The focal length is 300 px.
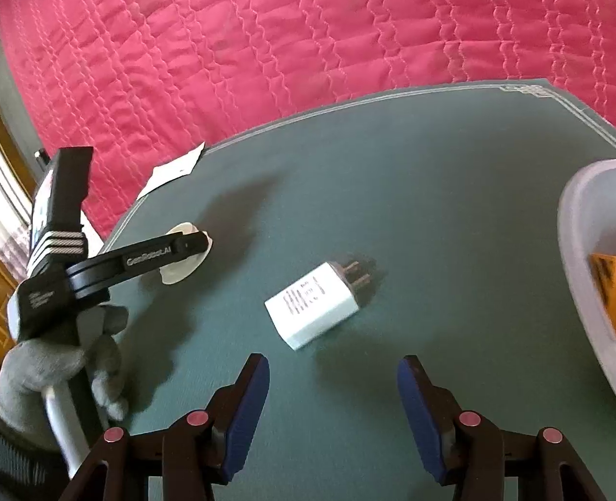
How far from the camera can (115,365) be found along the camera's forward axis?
0.539ft

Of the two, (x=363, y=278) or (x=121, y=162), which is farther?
(x=121, y=162)

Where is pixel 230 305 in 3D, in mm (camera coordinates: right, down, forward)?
(-56, 38, 205)

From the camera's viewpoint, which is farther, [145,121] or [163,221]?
[145,121]

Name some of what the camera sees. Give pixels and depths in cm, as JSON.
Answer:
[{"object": "white charger", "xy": [314, 306], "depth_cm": 15.0}, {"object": "green mat", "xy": [427, 207], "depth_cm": 20.3}]

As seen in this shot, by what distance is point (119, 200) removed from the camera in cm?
67.6

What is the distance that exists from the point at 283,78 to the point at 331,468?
0.521m

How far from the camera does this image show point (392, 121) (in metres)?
0.332

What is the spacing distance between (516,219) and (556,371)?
0.358ft

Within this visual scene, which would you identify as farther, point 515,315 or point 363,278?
point 363,278

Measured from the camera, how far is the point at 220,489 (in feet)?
0.369

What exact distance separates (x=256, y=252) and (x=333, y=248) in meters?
0.066

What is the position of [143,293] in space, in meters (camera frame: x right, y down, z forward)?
(-0.166, 0.039, 0.265)

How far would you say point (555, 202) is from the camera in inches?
6.37

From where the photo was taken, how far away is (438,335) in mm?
135

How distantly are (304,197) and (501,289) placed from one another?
184 mm

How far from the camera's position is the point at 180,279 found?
0.823ft

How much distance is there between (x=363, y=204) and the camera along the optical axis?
0.761 feet
